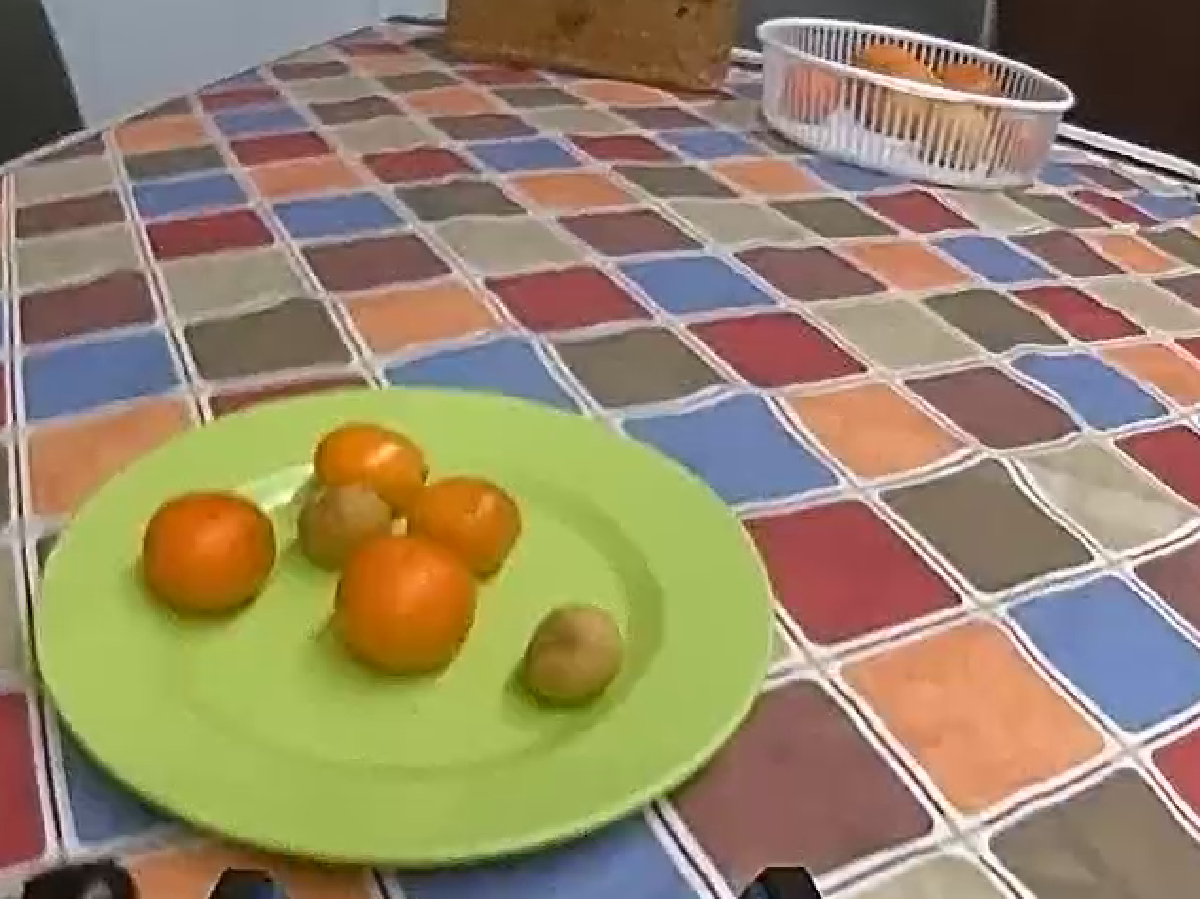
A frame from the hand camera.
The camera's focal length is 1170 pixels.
**In the picture, does the path from the smaller orange near column 207, row 553 to the plate near column 237, row 725 go down or up?**
Down

**Is the 0.7 inches opening of the gripper too small for the smaller orange near column 207, row 553?**
Yes

